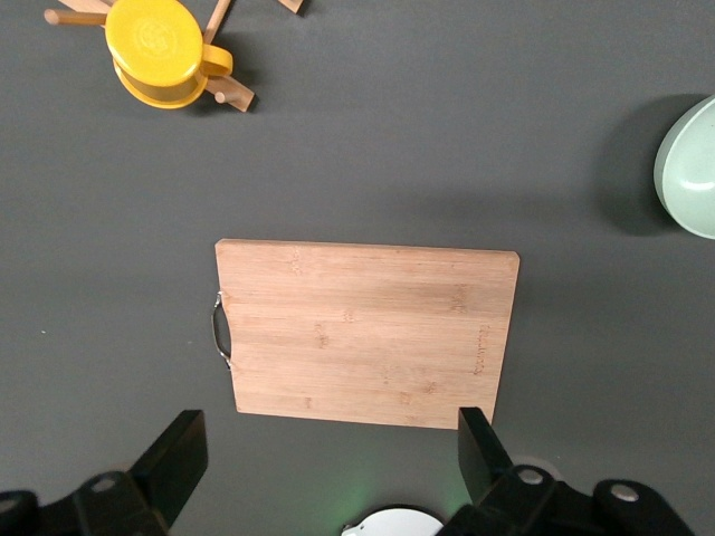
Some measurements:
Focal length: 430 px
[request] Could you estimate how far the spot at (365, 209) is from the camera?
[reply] about 46.0 centimetres
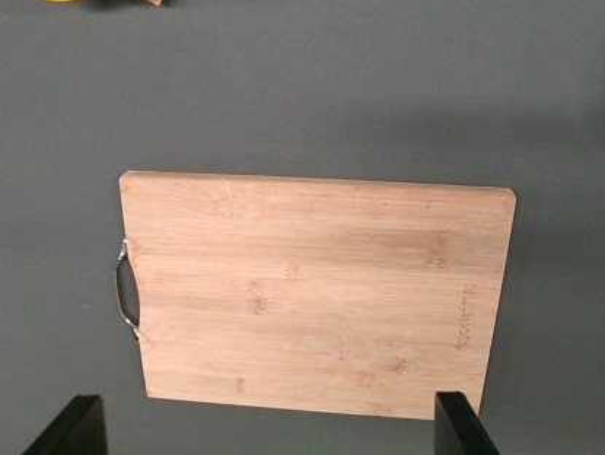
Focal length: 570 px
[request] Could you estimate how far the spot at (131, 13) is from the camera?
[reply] about 43.5 centimetres
